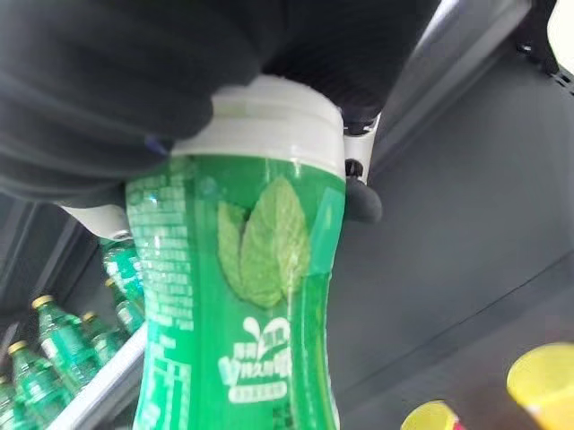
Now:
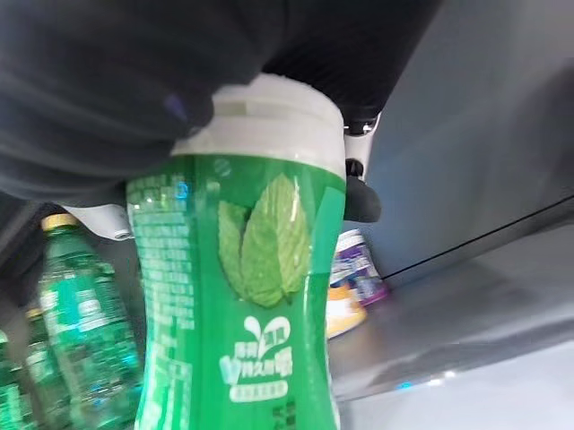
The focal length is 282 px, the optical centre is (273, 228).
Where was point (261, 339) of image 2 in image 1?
moved
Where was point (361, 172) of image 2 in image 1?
on the gripper
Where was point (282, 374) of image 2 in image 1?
moved
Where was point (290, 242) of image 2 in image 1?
moved
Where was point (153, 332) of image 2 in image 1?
on the gripper
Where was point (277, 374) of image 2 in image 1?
moved
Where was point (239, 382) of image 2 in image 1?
moved
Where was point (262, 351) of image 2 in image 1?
moved
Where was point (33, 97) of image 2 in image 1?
on the gripper
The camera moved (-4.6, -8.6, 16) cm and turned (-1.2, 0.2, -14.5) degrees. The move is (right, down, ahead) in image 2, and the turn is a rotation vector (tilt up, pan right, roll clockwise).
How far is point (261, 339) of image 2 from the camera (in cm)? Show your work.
Match in image 1: it moved, so can't triangulate
Depth by eye ~ 6.5 cm
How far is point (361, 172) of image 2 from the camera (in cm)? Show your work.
Match in image 1: it moves with the camera, so can't triangulate
Depth by eye ~ 11.3 cm
